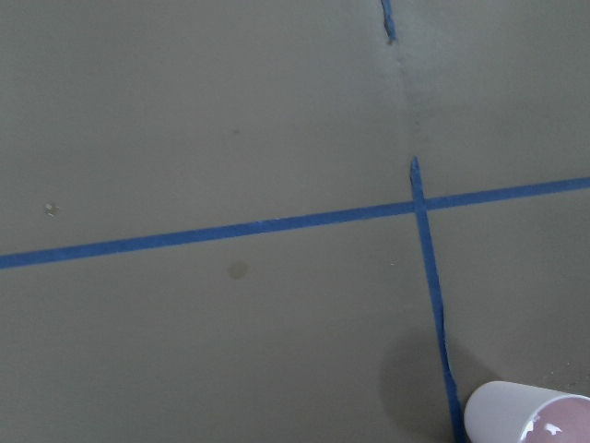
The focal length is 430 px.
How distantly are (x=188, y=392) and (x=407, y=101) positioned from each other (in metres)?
0.29

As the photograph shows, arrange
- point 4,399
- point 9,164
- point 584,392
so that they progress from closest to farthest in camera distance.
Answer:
point 4,399 → point 9,164 → point 584,392

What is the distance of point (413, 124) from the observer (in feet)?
1.20

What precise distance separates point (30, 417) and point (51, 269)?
10.4 centimetres

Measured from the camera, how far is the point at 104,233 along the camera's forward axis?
1.062ft

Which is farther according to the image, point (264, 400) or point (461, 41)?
point (461, 41)

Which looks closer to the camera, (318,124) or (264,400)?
(264,400)

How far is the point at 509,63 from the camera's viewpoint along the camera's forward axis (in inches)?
15.22

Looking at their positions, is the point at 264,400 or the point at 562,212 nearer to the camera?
the point at 264,400

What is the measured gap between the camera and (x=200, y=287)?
328 millimetres

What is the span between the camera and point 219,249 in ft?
1.09

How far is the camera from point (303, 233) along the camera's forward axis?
343mm

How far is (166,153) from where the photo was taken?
33.7 cm

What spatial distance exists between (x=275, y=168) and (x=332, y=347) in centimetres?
14.9

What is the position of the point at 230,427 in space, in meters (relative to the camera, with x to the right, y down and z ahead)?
(-0.048, 0.151, 0.317)

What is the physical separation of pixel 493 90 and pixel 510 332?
210 millimetres

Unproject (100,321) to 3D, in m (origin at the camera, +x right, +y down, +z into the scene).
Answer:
(-0.144, 0.072, 0.315)

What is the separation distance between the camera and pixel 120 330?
31.6cm

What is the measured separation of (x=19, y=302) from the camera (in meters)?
0.31

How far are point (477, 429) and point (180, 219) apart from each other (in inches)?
10.70

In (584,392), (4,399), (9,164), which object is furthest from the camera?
(584,392)

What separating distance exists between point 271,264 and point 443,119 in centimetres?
19.4

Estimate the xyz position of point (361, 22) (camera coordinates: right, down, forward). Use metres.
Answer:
(0.058, -0.175, 0.373)
